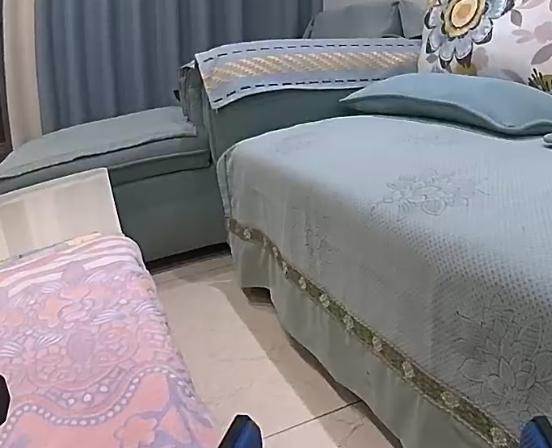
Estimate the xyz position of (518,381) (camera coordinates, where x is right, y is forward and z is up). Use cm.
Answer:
(24.3, 44.4, -15.7)

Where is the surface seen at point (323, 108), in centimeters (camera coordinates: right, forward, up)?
(12.2, 136.1, 32.1)

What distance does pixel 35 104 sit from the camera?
221.4 cm

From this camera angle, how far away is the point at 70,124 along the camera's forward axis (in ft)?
7.577

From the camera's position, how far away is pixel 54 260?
602 mm

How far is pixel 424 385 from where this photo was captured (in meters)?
0.603

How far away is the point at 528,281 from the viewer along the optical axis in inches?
16.56

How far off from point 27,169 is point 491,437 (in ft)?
4.500

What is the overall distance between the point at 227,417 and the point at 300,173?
0.468 meters

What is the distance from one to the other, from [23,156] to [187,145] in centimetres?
63.5

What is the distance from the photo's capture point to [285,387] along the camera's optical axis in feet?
3.109

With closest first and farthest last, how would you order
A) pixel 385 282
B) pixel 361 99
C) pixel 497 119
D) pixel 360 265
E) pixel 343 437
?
pixel 385 282, pixel 360 265, pixel 343 437, pixel 497 119, pixel 361 99

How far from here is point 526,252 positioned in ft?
1.462

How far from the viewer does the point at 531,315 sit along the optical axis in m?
0.413

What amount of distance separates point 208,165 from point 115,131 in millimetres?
400

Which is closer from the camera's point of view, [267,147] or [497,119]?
[497,119]

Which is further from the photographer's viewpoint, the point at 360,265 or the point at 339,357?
the point at 339,357
